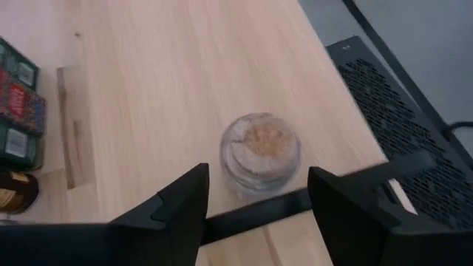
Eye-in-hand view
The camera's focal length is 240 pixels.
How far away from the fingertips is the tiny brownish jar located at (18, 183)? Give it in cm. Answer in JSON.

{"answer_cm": 31.0}

